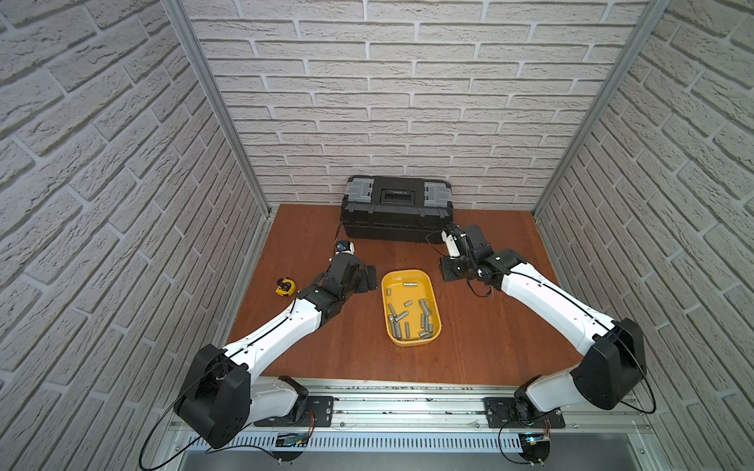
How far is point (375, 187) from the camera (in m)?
1.07
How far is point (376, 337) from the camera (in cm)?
88.7
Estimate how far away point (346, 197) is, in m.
1.03
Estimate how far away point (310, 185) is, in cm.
117.3
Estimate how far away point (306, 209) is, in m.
1.24
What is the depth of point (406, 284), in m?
0.99
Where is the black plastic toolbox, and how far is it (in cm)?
(379, 208), 100.5 cm
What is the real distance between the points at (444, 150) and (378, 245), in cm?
44.1
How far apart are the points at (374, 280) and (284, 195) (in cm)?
67.1
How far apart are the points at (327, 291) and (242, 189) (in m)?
0.68
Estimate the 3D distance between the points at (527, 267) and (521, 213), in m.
0.76
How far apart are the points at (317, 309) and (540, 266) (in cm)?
86.4
